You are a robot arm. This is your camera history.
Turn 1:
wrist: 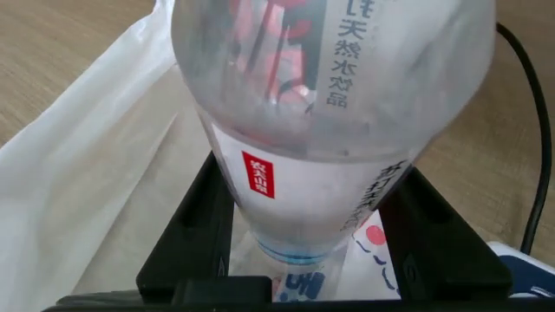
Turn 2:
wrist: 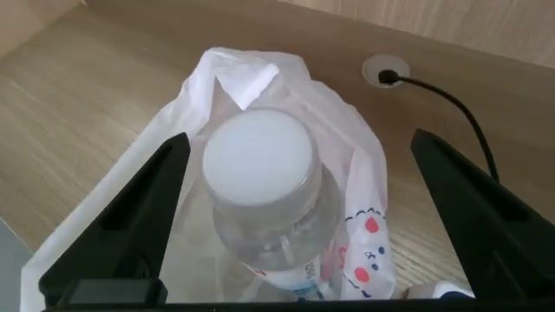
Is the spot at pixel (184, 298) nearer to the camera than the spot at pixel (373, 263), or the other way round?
the spot at pixel (373, 263)
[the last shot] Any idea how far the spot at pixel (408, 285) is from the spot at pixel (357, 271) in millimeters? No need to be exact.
about 74 mm
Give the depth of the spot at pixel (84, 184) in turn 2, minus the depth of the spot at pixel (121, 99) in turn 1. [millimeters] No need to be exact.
126 mm
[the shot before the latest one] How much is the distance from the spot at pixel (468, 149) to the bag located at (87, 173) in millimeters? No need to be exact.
about 292 mm
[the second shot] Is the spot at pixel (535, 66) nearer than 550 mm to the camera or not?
yes
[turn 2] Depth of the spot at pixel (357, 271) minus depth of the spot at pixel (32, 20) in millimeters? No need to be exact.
about -307 mm
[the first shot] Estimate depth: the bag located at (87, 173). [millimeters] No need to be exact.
about 210 mm
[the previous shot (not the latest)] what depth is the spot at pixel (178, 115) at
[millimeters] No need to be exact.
about 242 mm
